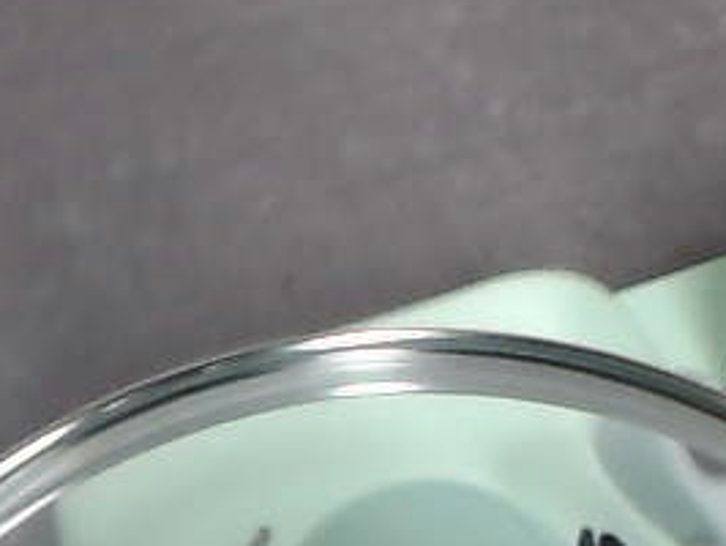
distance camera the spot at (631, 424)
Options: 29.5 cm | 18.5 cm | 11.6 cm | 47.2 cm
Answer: 18.5 cm
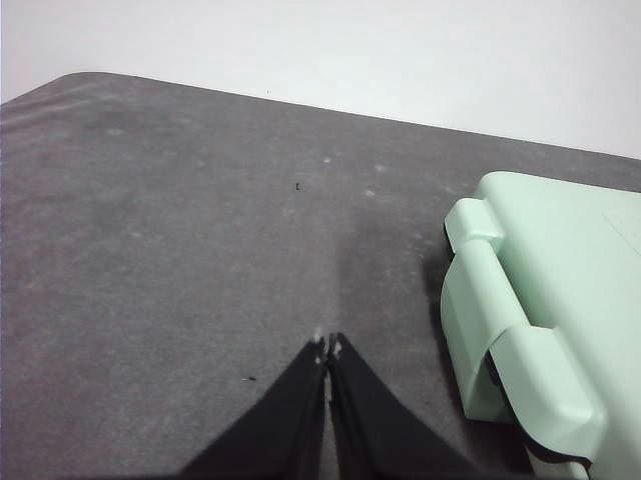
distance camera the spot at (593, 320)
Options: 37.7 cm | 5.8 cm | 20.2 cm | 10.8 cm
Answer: 20.2 cm
